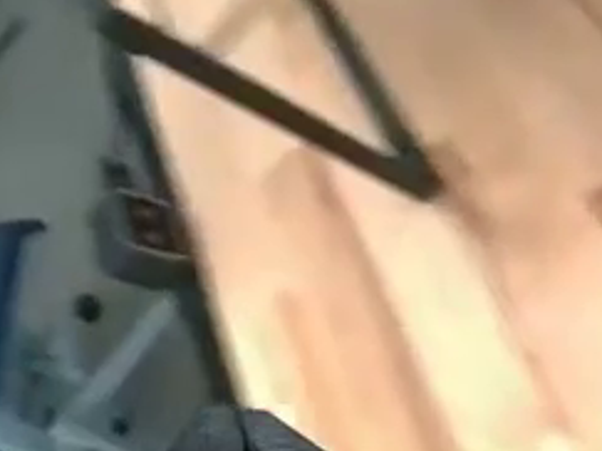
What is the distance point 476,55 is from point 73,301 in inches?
69.35

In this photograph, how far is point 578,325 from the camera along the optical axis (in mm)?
306

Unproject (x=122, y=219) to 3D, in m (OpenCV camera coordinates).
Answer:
(-0.097, -0.003, 0.425)

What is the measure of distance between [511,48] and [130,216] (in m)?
0.203

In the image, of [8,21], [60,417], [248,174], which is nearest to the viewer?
[248,174]

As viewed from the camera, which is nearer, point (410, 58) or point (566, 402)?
point (566, 402)

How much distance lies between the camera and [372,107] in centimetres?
39.6

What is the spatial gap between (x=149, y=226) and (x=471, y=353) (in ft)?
0.625

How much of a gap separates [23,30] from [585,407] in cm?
264.0

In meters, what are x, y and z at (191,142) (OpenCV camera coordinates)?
(-0.066, -0.049, 0.479)

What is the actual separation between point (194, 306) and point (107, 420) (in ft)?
3.937

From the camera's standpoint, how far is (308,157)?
16.32 inches

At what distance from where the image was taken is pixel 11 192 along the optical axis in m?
2.367

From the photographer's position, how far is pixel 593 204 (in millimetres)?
317

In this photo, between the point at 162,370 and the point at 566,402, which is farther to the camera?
the point at 162,370

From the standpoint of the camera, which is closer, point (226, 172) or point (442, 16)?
point (442, 16)

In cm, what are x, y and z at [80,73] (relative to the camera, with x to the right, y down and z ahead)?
(-63.6, -43.7, 227.2)

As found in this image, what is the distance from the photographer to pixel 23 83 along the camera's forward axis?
2.500 metres

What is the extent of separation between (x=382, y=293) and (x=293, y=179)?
3.41 inches

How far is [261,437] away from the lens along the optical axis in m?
0.091

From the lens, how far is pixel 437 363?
1.103 feet

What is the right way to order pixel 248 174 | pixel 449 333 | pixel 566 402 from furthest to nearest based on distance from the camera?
pixel 248 174
pixel 449 333
pixel 566 402

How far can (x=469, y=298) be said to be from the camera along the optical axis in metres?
0.337
